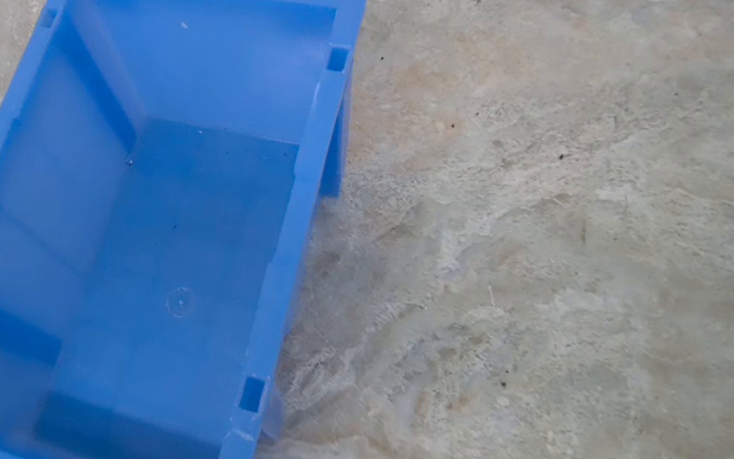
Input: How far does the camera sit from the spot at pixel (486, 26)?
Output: 0.40 meters
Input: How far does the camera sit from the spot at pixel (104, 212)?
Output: 0.32 meters
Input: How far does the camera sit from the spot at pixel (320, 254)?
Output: 0.33 meters
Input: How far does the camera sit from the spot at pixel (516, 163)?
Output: 0.36 meters
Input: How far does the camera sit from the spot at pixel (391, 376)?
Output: 0.31 meters
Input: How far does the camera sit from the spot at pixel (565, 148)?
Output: 0.36 meters
